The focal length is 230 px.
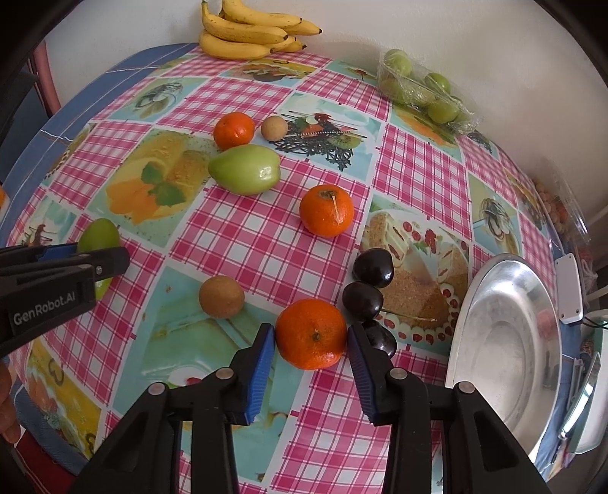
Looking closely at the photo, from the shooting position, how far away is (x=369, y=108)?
0.246 m

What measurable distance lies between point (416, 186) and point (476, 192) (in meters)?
0.107

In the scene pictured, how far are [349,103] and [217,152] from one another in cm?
18.2

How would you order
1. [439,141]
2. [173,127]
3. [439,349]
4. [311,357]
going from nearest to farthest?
[311,357] → [439,349] → [173,127] → [439,141]

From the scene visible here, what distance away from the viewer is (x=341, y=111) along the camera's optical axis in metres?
0.232

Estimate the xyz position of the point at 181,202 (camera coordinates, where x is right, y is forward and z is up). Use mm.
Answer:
(-100, 161, 52)

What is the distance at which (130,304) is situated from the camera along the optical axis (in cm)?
12.7

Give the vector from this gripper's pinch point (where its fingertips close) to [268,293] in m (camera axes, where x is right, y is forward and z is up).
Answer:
(-0.027, 0.020, 0.020)

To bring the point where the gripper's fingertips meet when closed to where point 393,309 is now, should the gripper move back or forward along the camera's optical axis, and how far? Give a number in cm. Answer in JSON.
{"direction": "forward", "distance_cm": 3.0}

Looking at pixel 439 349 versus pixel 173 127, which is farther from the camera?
pixel 173 127

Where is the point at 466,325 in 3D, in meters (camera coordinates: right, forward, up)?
(0.136, 0.164, -0.049)

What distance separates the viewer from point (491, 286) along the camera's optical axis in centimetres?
17.7

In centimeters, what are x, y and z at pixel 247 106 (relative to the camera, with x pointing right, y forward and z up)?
(-6.9, 21.3, 18.3)

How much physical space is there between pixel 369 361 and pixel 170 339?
120 mm

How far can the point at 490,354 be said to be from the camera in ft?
0.527

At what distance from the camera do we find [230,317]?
139 millimetres

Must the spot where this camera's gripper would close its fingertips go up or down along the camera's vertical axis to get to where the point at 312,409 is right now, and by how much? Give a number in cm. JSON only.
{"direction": "down", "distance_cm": 5.2}

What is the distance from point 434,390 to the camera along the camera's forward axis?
0.228ft

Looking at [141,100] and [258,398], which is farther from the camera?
[141,100]

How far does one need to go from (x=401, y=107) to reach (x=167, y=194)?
330mm

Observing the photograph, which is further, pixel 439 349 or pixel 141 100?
pixel 141 100

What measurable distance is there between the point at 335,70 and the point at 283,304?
388mm

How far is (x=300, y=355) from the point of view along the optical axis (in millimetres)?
112

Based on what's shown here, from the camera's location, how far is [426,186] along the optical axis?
0.213 metres

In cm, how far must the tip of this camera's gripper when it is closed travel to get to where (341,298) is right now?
3.8

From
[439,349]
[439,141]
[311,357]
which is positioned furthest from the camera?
[439,141]
